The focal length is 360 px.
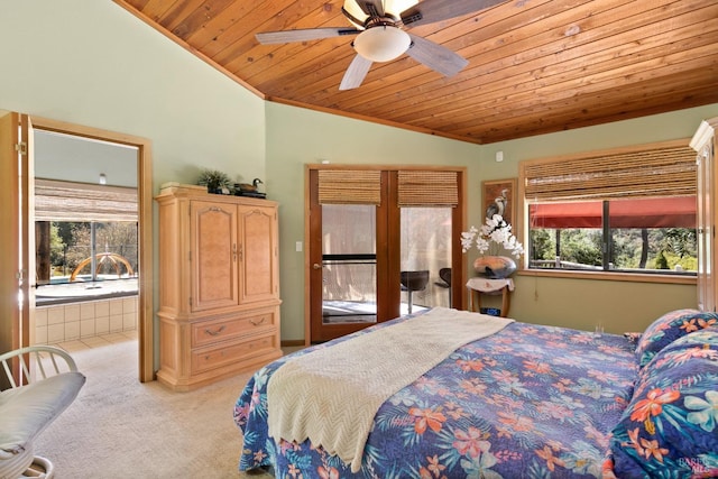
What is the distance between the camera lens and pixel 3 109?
7.43ft

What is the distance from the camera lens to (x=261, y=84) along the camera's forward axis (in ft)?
12.0

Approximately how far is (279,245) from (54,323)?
9.01ft

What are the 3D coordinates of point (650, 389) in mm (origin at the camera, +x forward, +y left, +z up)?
(1113, -902, -466)

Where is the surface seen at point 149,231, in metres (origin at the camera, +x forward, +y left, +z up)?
(3.01, 1.75, 0.07)

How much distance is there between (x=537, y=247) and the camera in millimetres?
4398

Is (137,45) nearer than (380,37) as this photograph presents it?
No

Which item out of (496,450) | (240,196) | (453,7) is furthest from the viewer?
(240,196)

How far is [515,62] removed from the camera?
2854 mm

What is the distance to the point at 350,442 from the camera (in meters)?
1.27

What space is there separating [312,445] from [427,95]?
10.6 feet

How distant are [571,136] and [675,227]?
4.52 ft

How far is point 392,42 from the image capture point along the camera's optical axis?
5.66 ft

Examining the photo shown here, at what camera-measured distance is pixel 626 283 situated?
3721 millimetres

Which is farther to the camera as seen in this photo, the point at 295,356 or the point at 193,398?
the point at 193,398

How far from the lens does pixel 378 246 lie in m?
4.23

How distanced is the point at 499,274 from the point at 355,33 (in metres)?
3.23

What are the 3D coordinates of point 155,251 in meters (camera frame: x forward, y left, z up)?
(3.05, 1.73, -0.10)

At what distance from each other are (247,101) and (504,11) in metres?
2.54

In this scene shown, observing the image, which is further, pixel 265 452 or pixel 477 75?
pixel 477 75

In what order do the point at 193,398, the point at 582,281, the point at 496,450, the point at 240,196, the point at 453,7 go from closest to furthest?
the point at 496,450 < the point at 453,7 < the point at 193,398 < the point at 240,196 < the point at 582,281

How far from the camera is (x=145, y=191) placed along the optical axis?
2.98 meters

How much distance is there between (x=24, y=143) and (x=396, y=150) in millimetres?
3340
